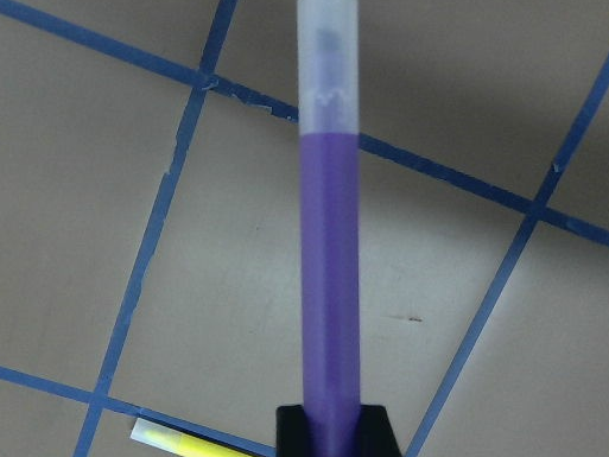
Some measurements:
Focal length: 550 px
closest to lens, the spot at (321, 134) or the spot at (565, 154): the spot at (321, 134)
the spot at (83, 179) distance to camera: 13.7 inches
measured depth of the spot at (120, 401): 15.5 inches
